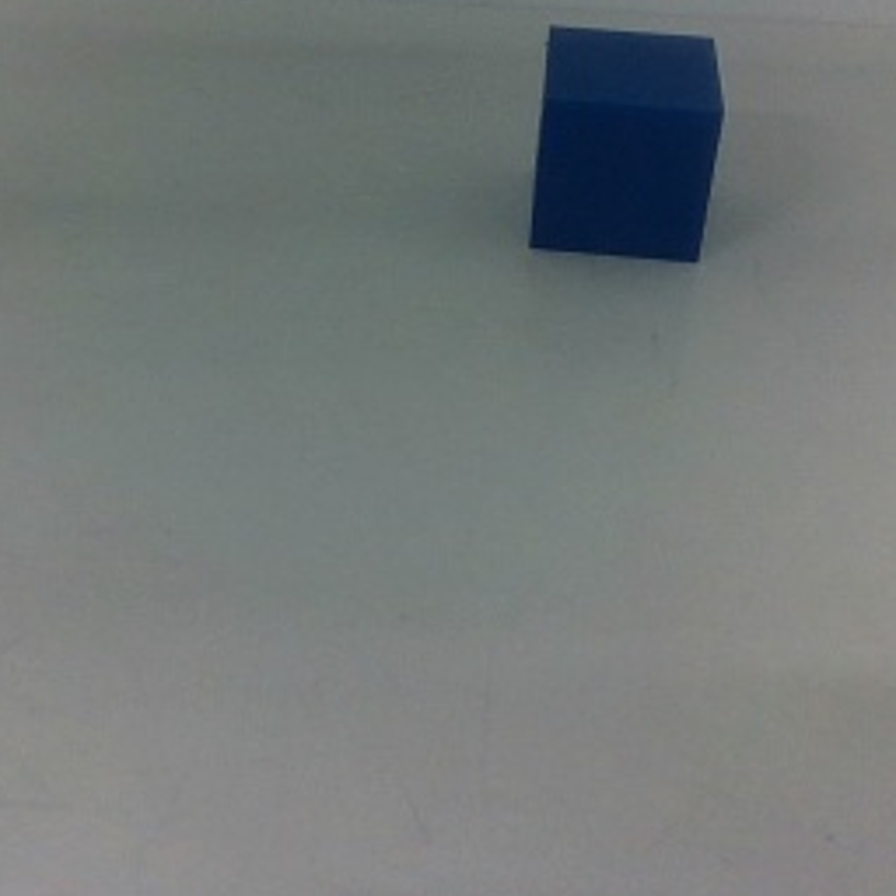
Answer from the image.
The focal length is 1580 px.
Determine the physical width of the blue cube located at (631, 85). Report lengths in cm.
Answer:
Around 5.0 cm.
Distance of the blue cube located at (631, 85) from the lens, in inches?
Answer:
Around 17.7 in.
